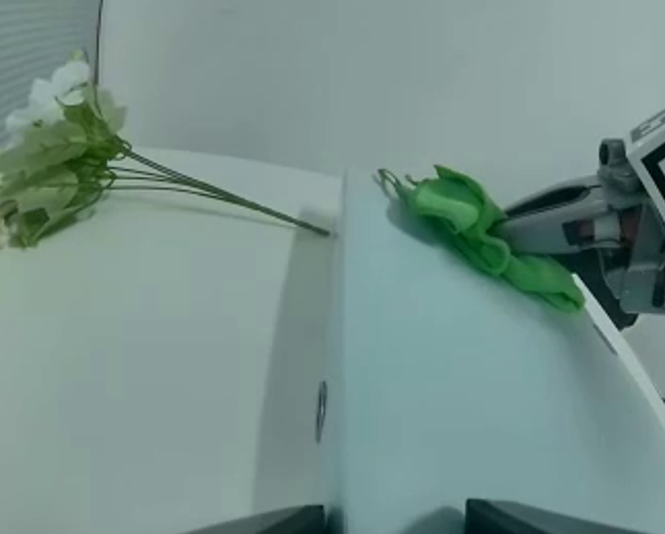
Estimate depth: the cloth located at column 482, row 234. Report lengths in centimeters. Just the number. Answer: 22.2
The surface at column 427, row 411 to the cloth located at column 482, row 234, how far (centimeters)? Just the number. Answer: 16.4
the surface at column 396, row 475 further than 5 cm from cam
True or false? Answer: True
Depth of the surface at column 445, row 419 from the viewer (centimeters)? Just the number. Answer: 10.1
